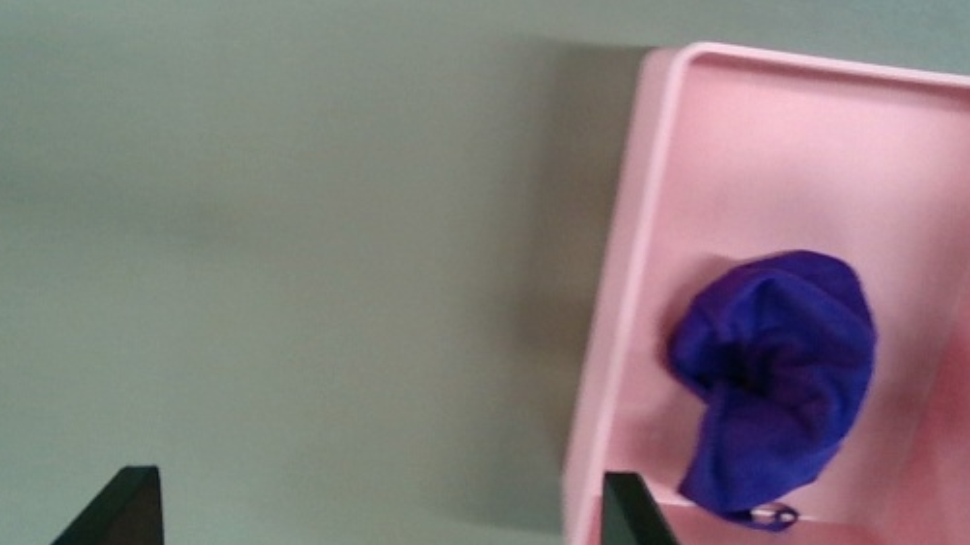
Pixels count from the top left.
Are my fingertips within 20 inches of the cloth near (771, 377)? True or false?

True

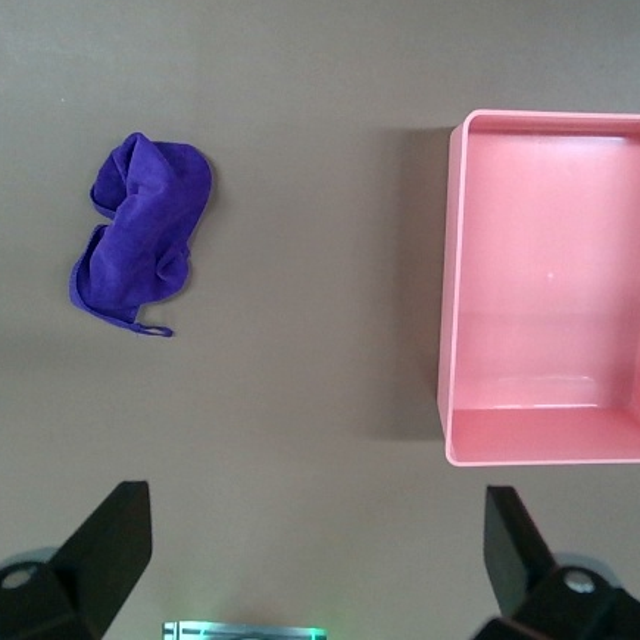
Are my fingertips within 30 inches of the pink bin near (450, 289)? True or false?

True

